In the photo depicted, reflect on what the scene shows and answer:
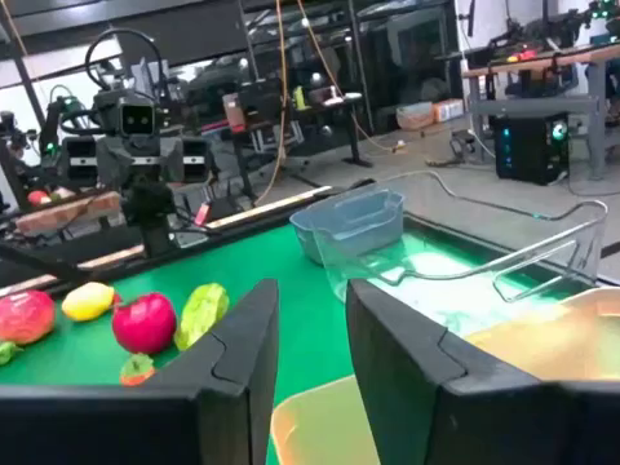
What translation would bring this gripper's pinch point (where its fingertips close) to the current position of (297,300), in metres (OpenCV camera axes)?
(-0.018, 0.063, 0.393)

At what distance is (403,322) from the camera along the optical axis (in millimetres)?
81

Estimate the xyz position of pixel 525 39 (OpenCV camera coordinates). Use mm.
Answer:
(1207, -1086, 2423)

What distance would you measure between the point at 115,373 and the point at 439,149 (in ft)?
10.829

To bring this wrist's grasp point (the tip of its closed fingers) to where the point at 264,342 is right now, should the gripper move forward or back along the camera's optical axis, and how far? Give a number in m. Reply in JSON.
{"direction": "back", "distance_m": 0.038}

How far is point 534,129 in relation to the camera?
2289 millimetres

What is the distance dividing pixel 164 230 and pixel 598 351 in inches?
24.31

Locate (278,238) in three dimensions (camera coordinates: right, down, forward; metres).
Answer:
(-0.056, 0.010, 0.736)

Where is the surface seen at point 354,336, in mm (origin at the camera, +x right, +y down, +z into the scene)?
(10, 24, 100)

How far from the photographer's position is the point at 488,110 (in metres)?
2.531

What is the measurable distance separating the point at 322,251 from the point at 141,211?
32.4 cm

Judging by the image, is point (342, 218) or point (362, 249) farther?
point (342, 218)

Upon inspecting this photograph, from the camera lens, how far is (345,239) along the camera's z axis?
57.0cm

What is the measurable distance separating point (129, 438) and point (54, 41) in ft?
7.575

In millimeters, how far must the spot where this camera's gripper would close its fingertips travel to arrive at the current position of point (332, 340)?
314

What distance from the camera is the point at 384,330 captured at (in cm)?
8.0

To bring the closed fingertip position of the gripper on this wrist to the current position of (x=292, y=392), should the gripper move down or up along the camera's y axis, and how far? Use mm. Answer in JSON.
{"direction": "down", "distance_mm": 116}

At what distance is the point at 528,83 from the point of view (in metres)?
2.354

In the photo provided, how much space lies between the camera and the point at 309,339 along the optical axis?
421 millimetres

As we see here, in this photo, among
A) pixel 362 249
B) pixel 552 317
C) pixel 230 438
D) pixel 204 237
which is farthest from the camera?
pixel 204 237

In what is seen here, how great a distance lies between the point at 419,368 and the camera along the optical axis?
0.067 meters

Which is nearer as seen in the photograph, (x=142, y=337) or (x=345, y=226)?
(x=142, y=337)

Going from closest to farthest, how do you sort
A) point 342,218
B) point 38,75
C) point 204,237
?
1. point 342,218
2. point 204,237
3. point 38,75

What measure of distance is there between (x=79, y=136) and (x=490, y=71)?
232.2cm

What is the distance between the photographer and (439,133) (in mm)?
3452

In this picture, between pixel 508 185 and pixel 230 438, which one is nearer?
pixel 230 438

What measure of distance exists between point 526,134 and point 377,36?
1.431m
